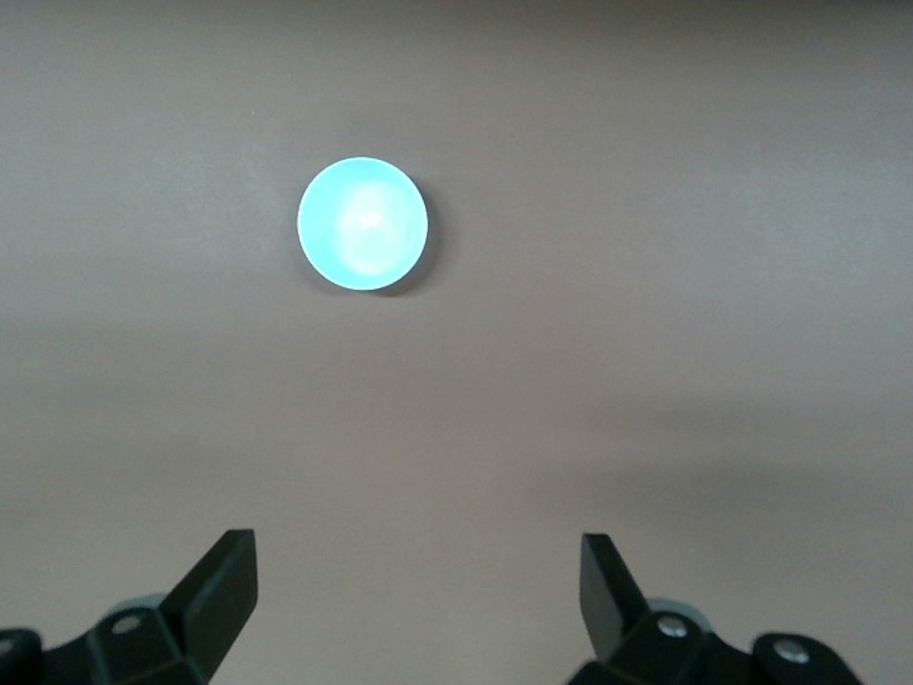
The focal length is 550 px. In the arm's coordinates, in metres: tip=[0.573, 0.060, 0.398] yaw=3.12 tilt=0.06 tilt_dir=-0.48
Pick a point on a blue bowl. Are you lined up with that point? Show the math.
Blue bowl: at (363, 224)
Spot straight below the gripper: (465, 367)
Error right in the picture ≈ -0.100 m
Error up in the picture ≈ 0.145 m
Picture right, in the arm's axes = (cos(yaw), sin(yaw)) = (cos(3.12), sin(3.12)) = (-1.000, 0.022)
Picture up, in the arm's axes = (-sin(yaw), cos(yaw)) = (-0.022, -1.000)
Move = error right · picture right + error up · picture up = -0.100 · (-1.000, 0.022) + 0.145 · (-0.022, -1.000) = (0.097, -0.147) m
Target = tip + move = (0.573, 0.060) + (0.097, -0.147) = (0.670, -0.087) m
Distance to move = √(0.097² + (-0.147)²) = 0.176 m
Lined up (within 0.02 m)? 0.176 ≥ 0.02, so no
